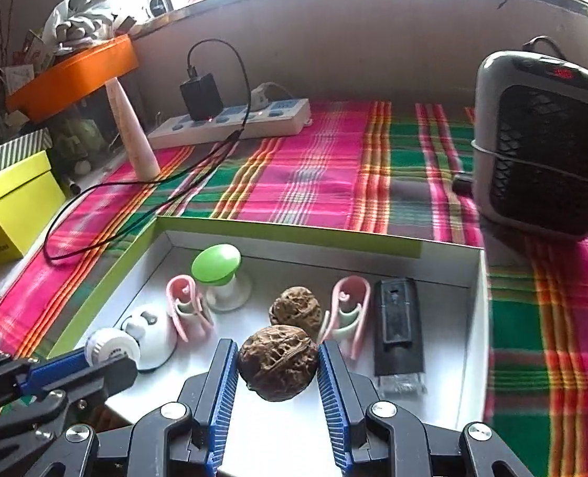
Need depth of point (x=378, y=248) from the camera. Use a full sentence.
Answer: Point (x=378, y=248) is at a depth of 7.4 inches.
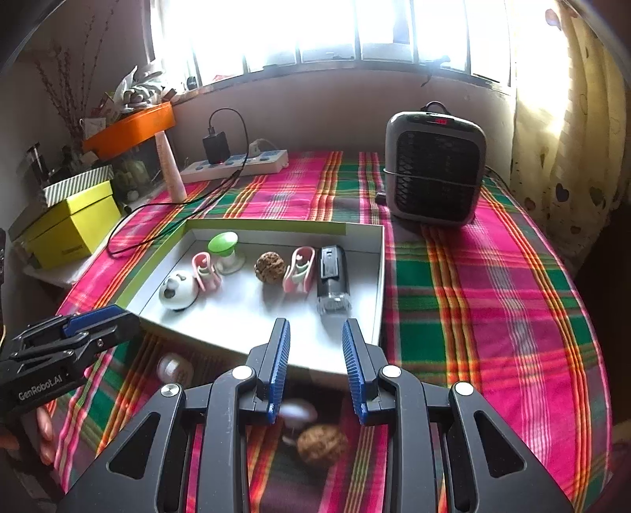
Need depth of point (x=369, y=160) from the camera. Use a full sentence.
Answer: Point (x=369, y=160) is at a depth of 17.8 inches.
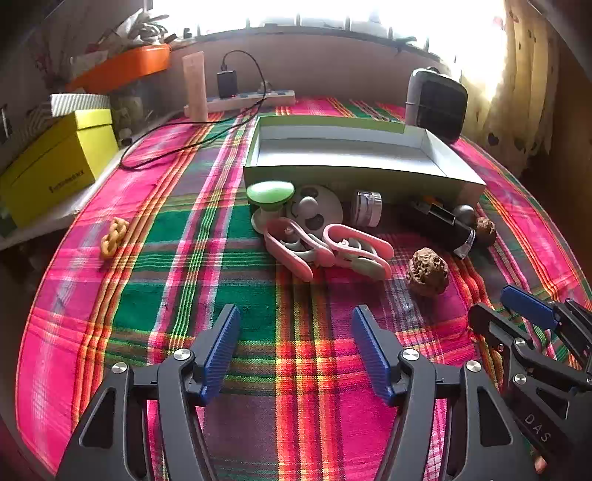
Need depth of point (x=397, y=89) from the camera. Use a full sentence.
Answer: Point (x=397, y=89) is at a depth of 20.6 inches.
